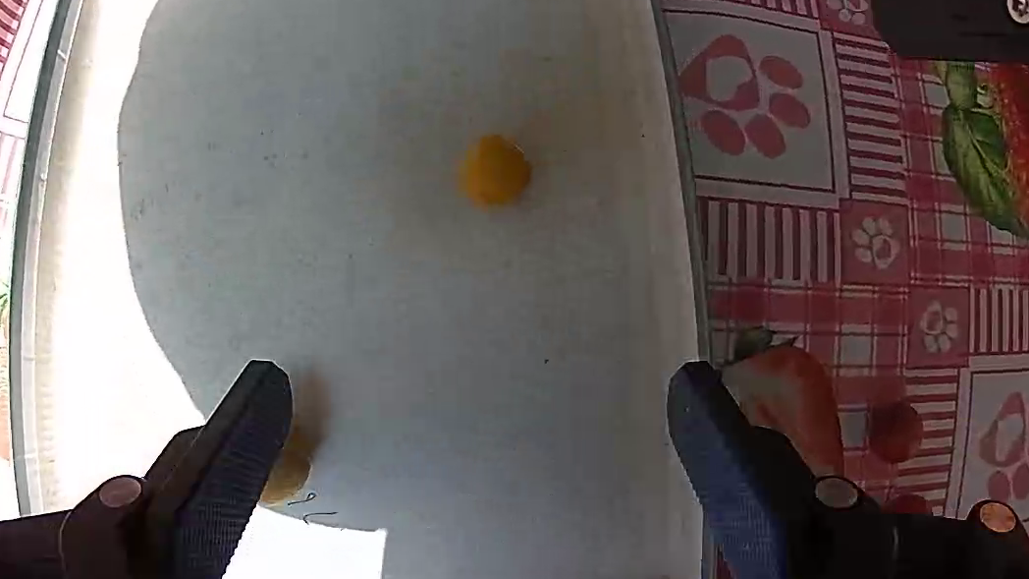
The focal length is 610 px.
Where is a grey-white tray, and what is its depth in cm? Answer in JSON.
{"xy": [645, 13], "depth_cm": 17.4}
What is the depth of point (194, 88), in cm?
20.2
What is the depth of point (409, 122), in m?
0.192
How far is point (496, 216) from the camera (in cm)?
18.2
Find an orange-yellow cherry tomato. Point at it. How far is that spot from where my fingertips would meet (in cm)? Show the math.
Where the fingertips would meet: pixel (477, 366), depth ~ 13.1 cm
Orange-yellow cherry tomato: pixel (494, 169), depth ~ 17.0 cm
Forward = object depth - fingertip depth = 17.0 - 13.1 = 3.9 cm
Right of the fingertips ~ 0.5 cm
Down from the fingertips ~ -4.5 cm
Distance = sqrt(forward**2 + right**2 + down**2) = sqrt(3.9**2 + 0.5**2 + (-4.5)**2) = 6.0 cm
